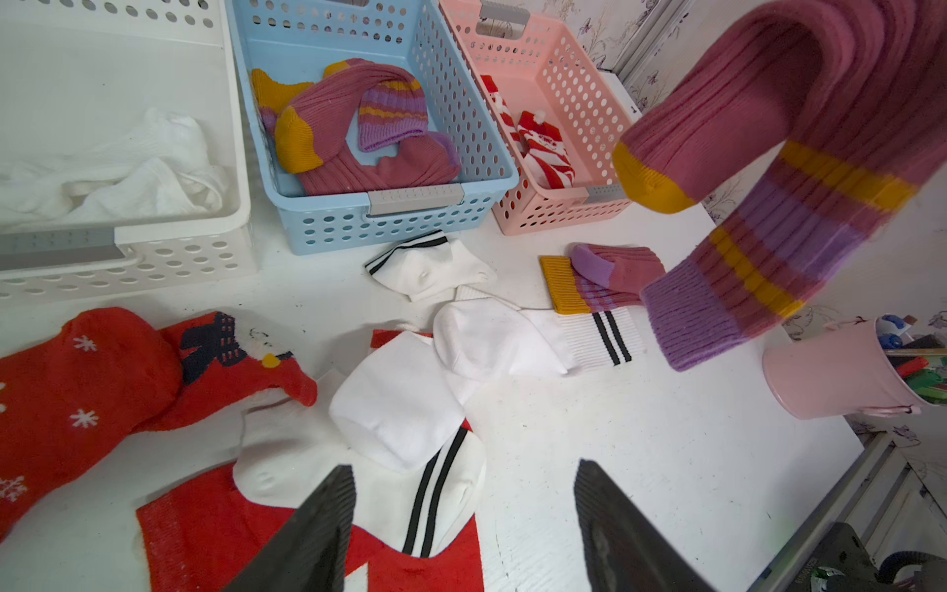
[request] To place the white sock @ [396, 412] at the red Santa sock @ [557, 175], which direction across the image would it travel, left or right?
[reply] right
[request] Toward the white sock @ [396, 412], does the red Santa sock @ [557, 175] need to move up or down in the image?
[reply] down
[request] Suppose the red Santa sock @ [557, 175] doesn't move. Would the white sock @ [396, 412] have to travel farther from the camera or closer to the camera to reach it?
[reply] farther
